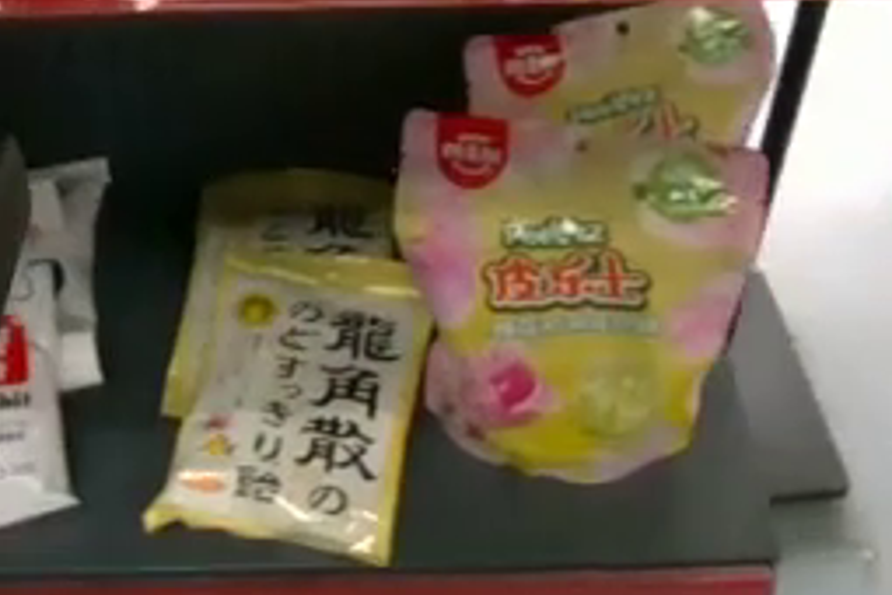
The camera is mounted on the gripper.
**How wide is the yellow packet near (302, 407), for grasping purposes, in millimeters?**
I'd say 117 millimeters.

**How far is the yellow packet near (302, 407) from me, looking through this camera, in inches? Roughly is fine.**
25 inches or so.

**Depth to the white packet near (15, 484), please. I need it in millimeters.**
About 614 millimeters.

